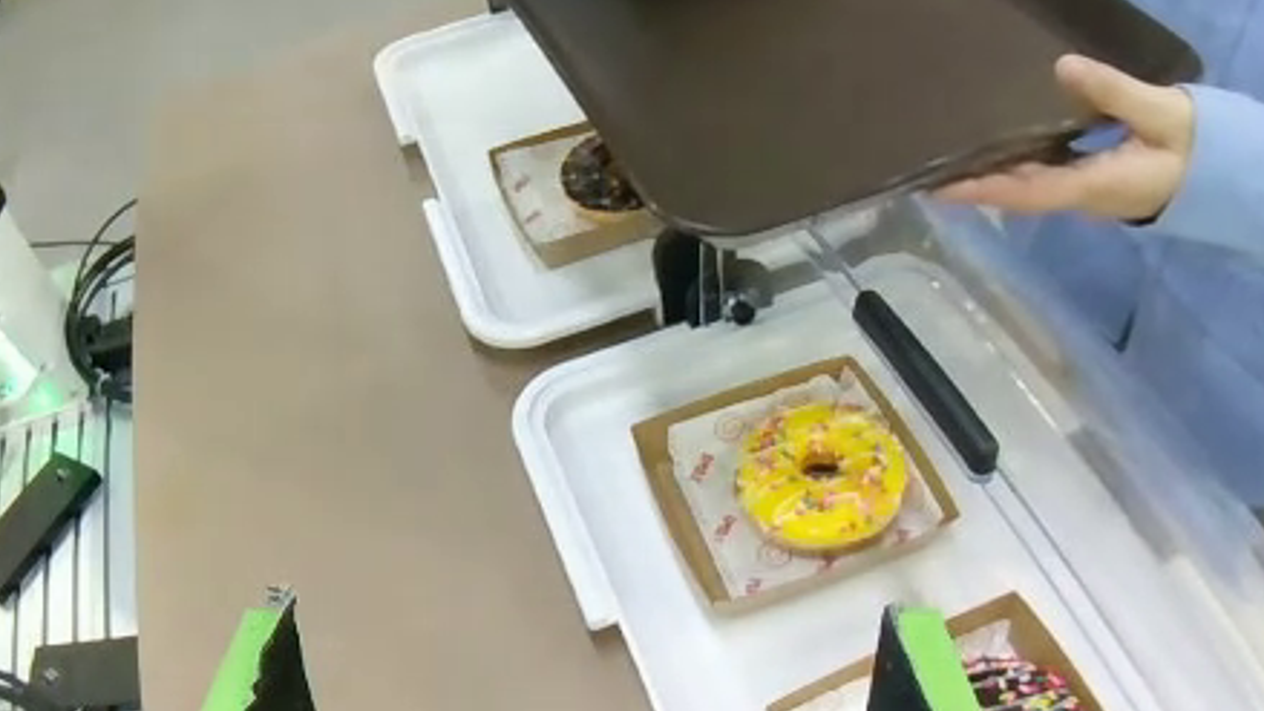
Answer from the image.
Suppose the yellow donut gets bumped rightward in the photo. Does that move it toward the centre? -> No
Which half of the frame is the better place to drop a tool that must not touch the yellow donut, right or left? -> Left
